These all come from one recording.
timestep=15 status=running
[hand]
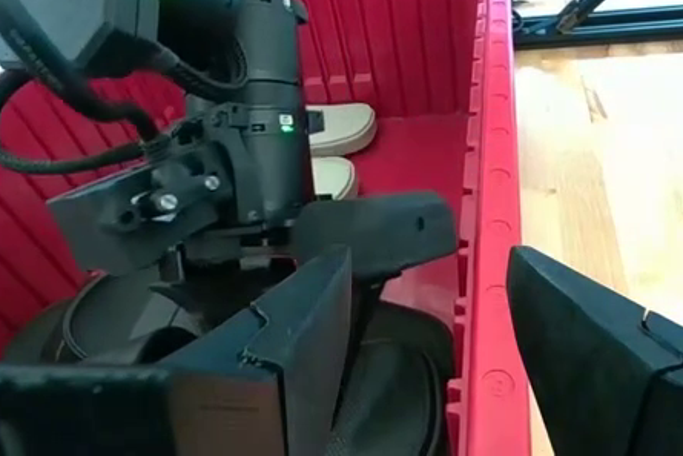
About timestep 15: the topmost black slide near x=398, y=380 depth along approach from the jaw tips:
101 millimeters
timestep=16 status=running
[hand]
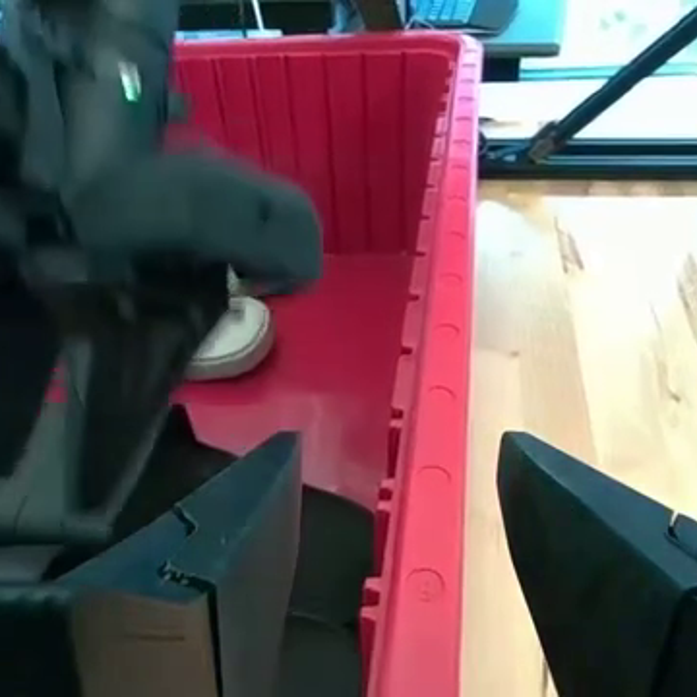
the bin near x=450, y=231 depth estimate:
278 millimeters
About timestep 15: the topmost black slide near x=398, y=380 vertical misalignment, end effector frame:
down 119 millimeters
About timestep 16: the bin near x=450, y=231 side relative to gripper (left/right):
right
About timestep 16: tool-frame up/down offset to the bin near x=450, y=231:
up 12 millimeters
